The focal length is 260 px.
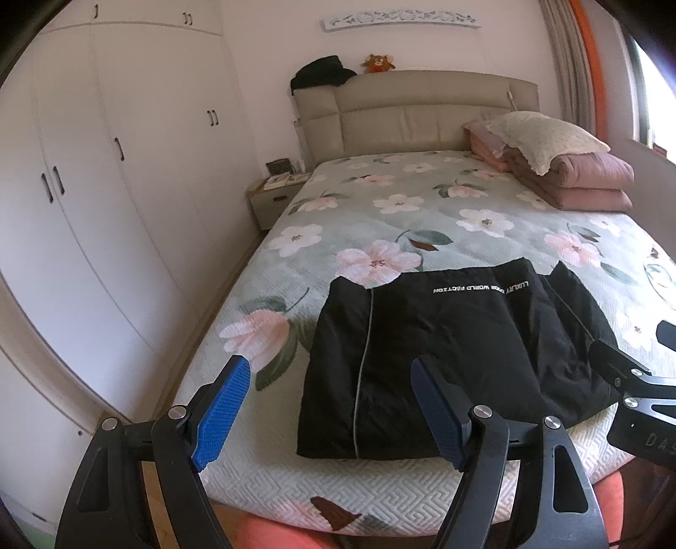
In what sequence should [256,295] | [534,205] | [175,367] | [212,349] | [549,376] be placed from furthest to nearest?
[175,367] → [534,205] → [256,295] → [212,349] → [549,376]

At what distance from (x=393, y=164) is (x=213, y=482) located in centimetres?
163.9

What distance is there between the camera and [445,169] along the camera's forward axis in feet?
4.037

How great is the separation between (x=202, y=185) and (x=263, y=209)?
1.962 ft

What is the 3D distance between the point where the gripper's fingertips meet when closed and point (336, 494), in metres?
0.247

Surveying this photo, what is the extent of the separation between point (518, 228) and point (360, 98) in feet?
4.993

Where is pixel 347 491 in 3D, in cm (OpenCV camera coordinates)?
(1.6, 24.9, 24.8)

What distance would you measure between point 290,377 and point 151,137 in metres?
1.435

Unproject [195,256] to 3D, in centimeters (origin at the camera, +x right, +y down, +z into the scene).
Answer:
(-83.3, -18.8, 140.5)

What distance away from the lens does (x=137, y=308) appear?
0.957m

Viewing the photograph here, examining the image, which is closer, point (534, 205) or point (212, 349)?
point (212, 349)

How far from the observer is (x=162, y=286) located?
1.139 m

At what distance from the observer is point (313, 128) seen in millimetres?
1706

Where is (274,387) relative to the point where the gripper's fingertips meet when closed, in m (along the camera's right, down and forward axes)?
(-0.096, 0.127, 0.265)

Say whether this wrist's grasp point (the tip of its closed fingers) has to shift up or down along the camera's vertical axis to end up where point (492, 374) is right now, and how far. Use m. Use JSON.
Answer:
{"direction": "down", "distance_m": 0.058}

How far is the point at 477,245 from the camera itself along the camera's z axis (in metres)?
0.609

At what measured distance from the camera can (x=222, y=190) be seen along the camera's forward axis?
1.647m

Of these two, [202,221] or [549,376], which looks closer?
[549,376]

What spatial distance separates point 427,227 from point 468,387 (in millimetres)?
588

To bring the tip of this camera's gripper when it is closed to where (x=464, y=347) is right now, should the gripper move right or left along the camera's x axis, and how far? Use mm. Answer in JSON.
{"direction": "right", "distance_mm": 148}

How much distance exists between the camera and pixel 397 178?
117.1 cm

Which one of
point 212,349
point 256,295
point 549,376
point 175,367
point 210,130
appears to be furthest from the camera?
point 210,130

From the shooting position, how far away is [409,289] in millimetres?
353

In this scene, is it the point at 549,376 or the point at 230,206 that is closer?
the point at 549,376

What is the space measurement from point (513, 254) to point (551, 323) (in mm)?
358

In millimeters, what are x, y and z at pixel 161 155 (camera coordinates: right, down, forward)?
(-954, -734, 1067)

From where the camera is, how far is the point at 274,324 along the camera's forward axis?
0.515 metres
